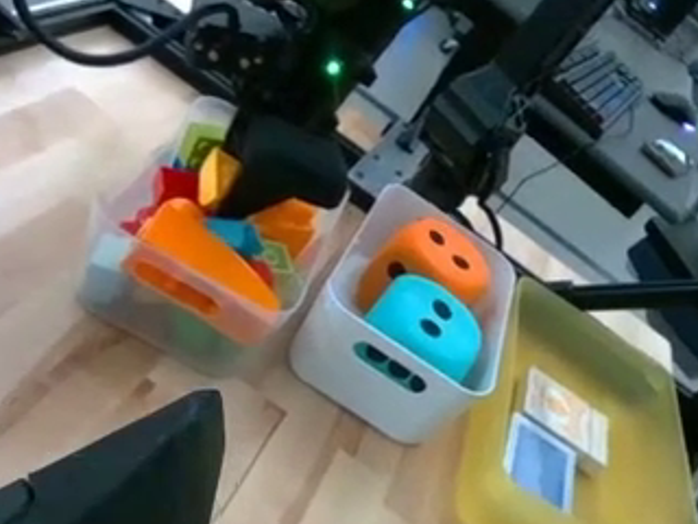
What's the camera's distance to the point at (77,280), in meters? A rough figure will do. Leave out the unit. 0.48
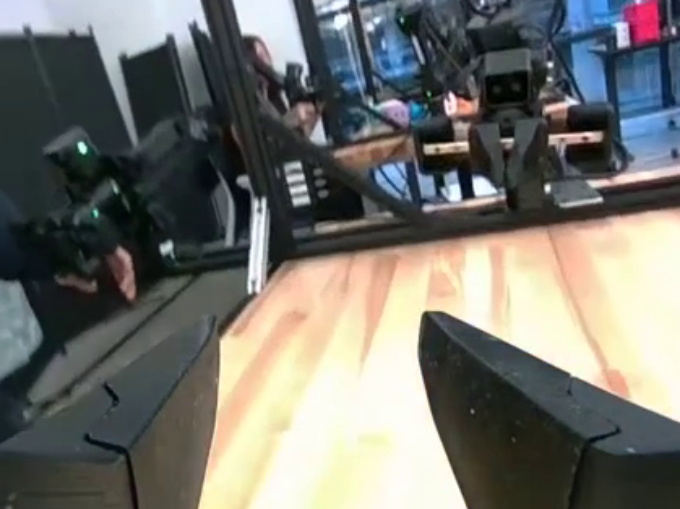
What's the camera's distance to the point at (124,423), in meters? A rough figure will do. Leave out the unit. 0.06
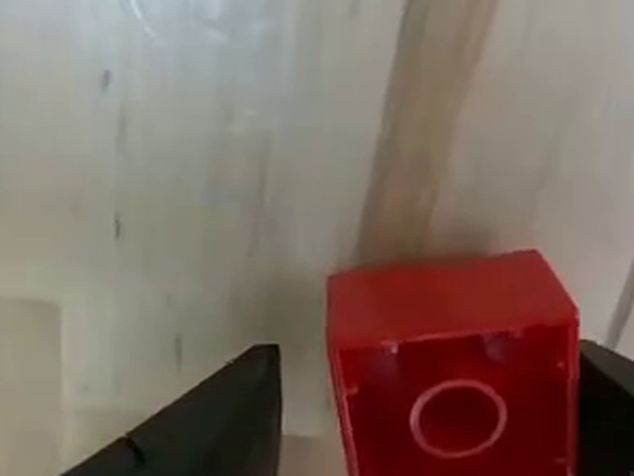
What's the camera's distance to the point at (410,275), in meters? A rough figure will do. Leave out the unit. 0.10
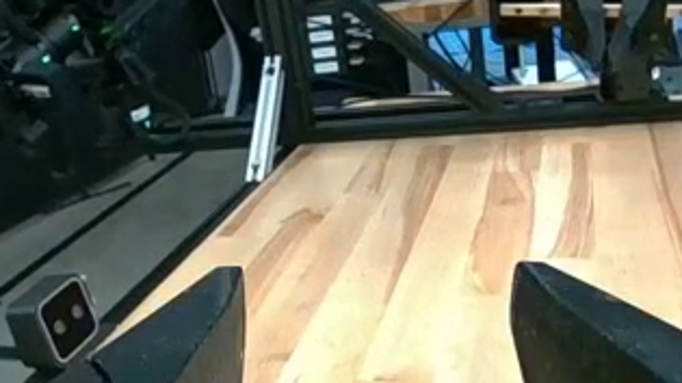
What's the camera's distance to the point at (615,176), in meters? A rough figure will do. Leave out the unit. 0.60
